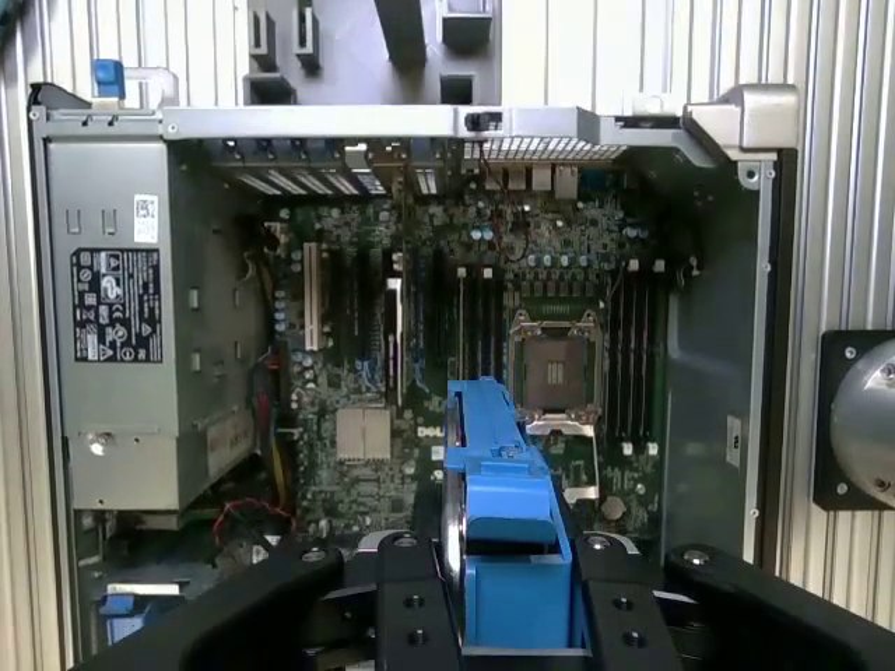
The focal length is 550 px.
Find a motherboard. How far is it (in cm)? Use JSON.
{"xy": [533, 290], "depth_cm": 44.3}
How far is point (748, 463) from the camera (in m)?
0.314
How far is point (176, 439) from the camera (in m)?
0.314
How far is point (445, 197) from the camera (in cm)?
43.9
